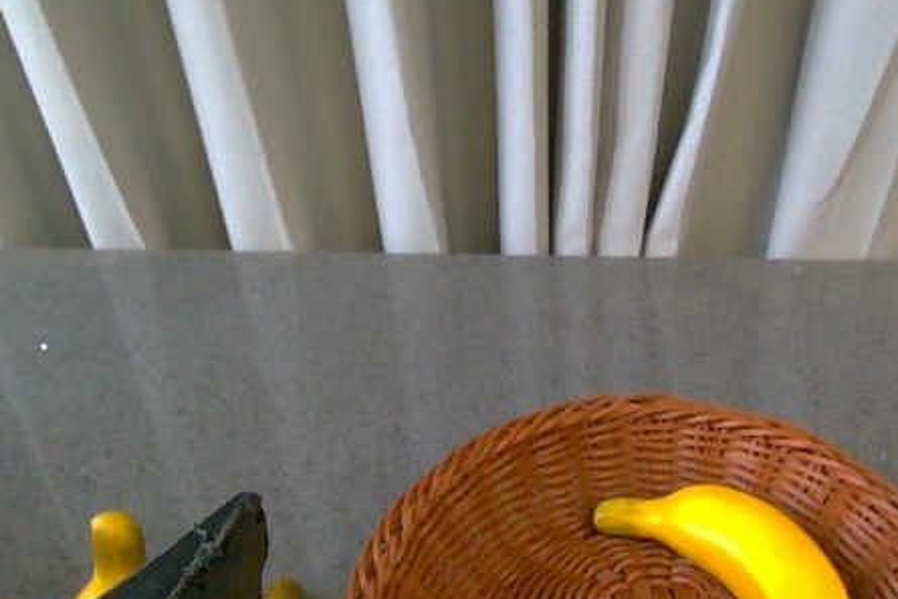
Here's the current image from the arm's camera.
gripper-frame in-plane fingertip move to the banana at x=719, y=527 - Right: 3 in and down: 7 in.
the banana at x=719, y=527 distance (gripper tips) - 10 in.
